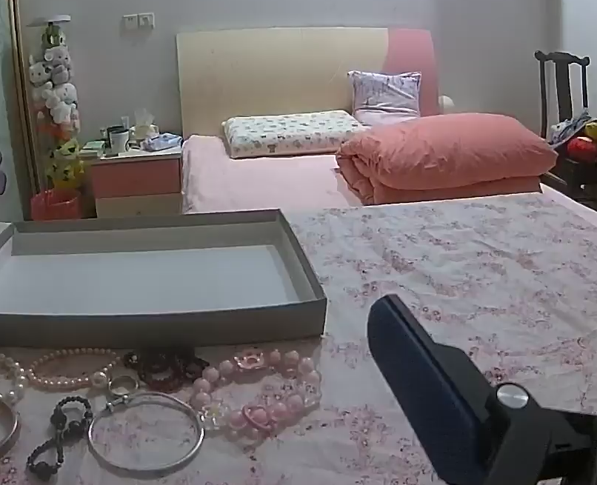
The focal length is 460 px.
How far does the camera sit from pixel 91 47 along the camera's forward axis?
2.044 metres

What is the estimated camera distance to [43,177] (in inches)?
85.42

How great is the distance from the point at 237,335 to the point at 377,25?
2.428 m

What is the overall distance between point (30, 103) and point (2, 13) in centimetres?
53.1

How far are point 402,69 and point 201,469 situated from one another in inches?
98.43

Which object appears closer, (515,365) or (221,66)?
(515,365)

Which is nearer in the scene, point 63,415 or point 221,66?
point 63,415

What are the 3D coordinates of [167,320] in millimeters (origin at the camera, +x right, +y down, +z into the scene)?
(-94, 59, 324)

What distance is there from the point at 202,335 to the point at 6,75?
7.232 feet

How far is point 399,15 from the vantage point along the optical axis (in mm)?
2357

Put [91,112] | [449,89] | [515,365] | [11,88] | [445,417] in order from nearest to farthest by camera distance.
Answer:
[445,417]
[515,365]
[11,88]
[91,112]
[449,89]

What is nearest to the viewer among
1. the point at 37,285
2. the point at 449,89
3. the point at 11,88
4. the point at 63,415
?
the point at 63,415

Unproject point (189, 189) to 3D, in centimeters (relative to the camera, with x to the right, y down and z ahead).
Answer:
(-40.0, -19.5, 163.2)

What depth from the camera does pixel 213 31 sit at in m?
2.126

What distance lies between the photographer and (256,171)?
1.775 m

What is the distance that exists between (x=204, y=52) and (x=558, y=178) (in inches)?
77.96

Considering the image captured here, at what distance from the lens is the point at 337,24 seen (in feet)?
7.543

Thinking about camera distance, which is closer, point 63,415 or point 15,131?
point 63,415

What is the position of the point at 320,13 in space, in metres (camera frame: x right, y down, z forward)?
(0.169, -1.217, 2.257)

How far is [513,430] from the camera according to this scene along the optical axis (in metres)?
0.068

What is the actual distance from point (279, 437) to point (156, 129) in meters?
2.165

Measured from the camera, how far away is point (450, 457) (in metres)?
0.078

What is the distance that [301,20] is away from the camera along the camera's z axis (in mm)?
2249
